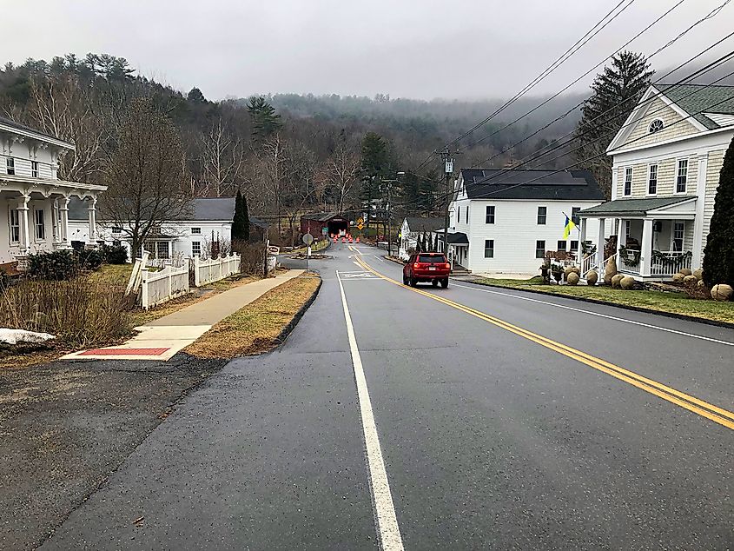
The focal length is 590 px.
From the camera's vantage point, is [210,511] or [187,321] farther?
[187,321]

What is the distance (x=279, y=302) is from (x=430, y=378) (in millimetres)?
11027

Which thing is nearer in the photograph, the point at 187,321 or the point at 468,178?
the point at 187,321

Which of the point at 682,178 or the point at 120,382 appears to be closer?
the point at 120,382

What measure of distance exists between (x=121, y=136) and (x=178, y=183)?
3737mm

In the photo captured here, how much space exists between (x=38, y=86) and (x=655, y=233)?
60.3 metres

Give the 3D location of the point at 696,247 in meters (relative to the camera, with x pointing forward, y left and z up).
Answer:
(27.12, -15.12, 1.30)

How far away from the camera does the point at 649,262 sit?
27156mm

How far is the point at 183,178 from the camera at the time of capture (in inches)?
1329

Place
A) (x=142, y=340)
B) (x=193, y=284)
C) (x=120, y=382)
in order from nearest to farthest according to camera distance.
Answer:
(x=120, y=382), (x=142, y=340), (x=193, y=284)

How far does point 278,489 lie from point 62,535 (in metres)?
1.43

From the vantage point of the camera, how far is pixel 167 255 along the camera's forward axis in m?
52.9

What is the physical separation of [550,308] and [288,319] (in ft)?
27.9

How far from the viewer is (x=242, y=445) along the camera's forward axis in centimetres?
538

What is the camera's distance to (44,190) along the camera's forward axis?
2834 centimetres

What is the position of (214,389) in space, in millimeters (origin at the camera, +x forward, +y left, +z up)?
(7523, 1937, -1455)

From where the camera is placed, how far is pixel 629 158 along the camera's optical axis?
32.4 meters

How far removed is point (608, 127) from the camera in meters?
66.4

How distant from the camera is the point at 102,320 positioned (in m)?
10.9

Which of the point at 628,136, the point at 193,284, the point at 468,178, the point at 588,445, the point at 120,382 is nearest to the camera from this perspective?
the point at 588,445

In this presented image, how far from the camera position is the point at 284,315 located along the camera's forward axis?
15.3m

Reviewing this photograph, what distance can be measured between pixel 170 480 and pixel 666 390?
19.0 ft

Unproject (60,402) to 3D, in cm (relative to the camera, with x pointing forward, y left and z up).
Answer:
(666, 346, -144)
